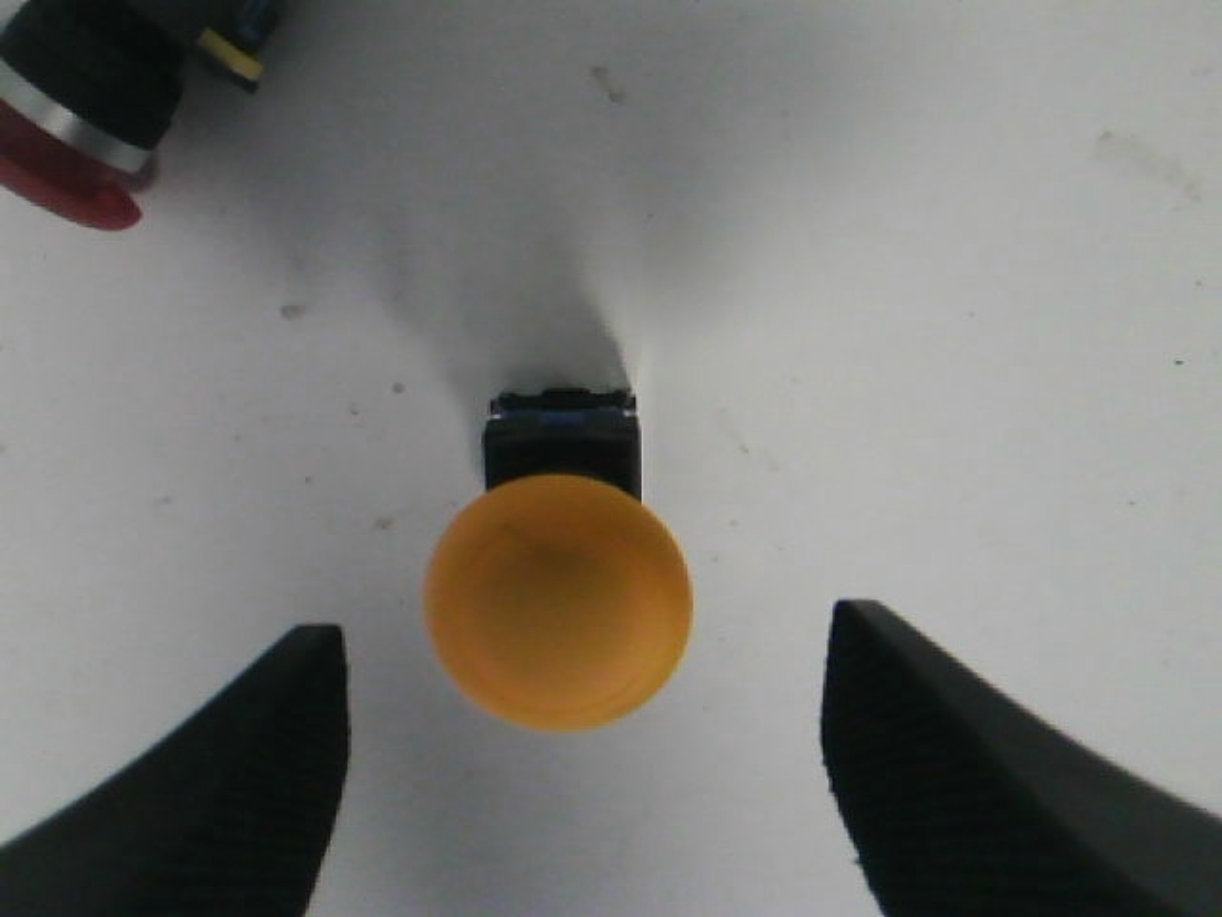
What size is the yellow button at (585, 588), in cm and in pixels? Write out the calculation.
Physical size ~ 3.7 cm
Opposite edges: (442, 660), (674, 544)
Apparent size = sqrt((674 - 442)**2 + (660 - 544)**2) = 259 px
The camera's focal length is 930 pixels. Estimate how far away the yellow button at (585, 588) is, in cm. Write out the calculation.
Distance from the camera = focal length * physical size / apparent size = 930 * 3.7 / 259 = 13.3 cm
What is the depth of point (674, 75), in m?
0.190
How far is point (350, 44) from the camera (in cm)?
18.9
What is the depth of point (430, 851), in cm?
22.7
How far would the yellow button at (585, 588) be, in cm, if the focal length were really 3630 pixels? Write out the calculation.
Distance from the camera = focal length * physical size / apparent size = 3630 * 3.7 / 259 = 51.9 cm
